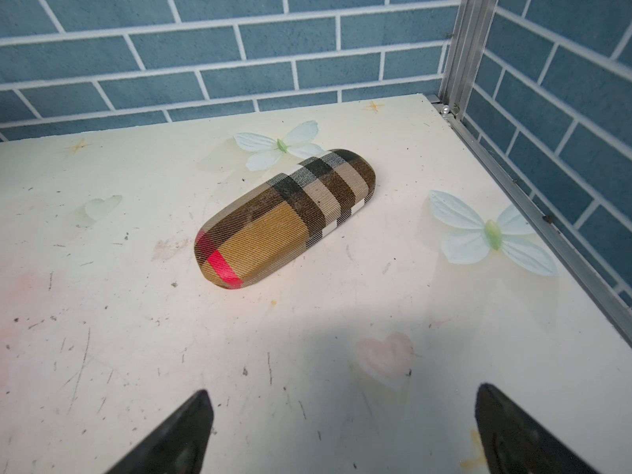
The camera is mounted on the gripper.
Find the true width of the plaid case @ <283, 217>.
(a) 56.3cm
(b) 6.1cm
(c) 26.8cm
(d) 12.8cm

b

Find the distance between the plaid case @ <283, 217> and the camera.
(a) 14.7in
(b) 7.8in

b

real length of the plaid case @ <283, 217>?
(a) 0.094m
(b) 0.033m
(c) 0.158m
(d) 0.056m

c

